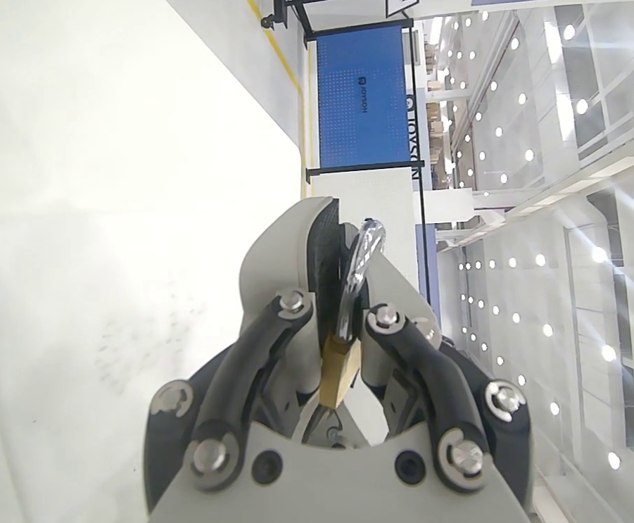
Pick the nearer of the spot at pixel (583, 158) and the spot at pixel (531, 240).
Weighing the spot at pixel (583, 158) against the spot at pixel (531, 240) for camera distance, the nearer is the spot at pixel (583, 158).

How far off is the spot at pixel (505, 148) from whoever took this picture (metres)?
The depth of the spot at pixel (505, 148) is 5.90 metres.

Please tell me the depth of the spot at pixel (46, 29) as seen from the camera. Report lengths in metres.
The spot at pixel (46, 29) appears at a camera distance of 0.20 metres.

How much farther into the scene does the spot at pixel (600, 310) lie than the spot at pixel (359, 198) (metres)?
How much farther the spot at pixel (600, 310) is than the spot at pixel (359, 198) from the camera: 1.34 metres.

